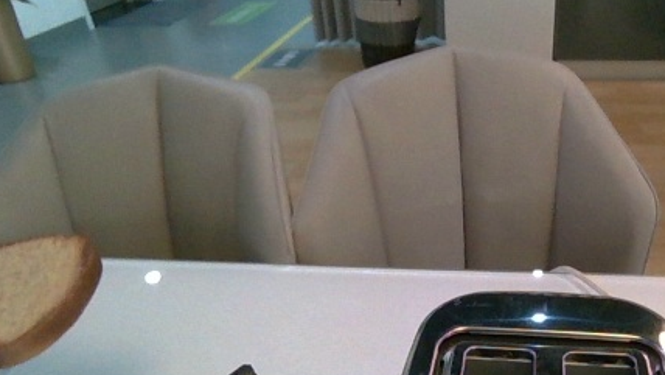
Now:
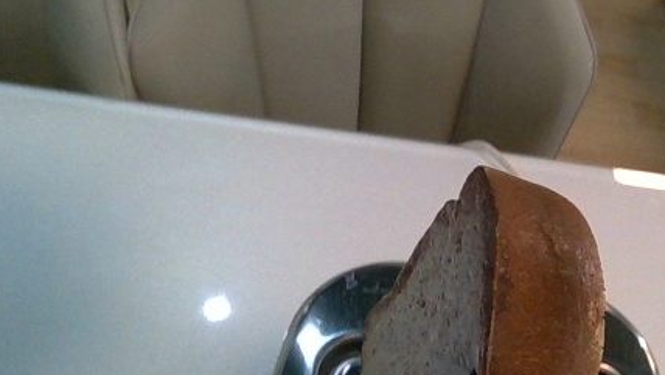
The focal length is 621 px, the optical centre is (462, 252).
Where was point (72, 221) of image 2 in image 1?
[255, 346]
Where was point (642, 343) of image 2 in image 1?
[664, 318]
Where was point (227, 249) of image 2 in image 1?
[367, 357]
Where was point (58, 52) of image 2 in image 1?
[244, 240]
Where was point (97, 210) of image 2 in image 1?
[272, 338]
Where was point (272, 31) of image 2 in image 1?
[394, 211]
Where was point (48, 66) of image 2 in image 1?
[235, 253]
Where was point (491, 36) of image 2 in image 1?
[566, 194]
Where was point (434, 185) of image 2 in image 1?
hidden
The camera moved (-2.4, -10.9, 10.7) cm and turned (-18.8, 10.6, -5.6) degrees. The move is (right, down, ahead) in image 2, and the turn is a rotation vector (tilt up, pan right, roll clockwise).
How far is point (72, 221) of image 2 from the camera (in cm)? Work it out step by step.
In image 1: (255, 346)
Lens distortion: small
Corrected for the turn = (255, 346) rotated by (18.8, -10.6, 5.6) degrees = (115, 110)
Disparity in y = 110 - 221 = -111 px
Pixels from centre = 110 - 252 = -142 px
Depth = (focal length * move down - pixels from centre * move ahead) / disparity = (621 * (-10.9) - (-142) * 10.7) / (-111) = (-6768.9 - (-1519.4)) / (-111) = -5249.5 / (-111) = 47.3 cm
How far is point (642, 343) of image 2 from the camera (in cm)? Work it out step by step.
In image 1: (664, 318)
Lens distortion: small
Corrected for the turn = (664, 318) rotated by (18.8, -10.6, 5.6) degrees = (547, 127)
Disparity in y = 127 - 343 = -216 px
Pixels from centre = 127 - 252 = -125 px
Depth = (focal length * move down - pixels from centre * move ahead) / disparity = (621 * (-10.9) - (-125) * 10.7) / (-216) = (-6768.9 - (-1337.5)) / (-216) = -5431.4 / (-216) = 25.1 cm
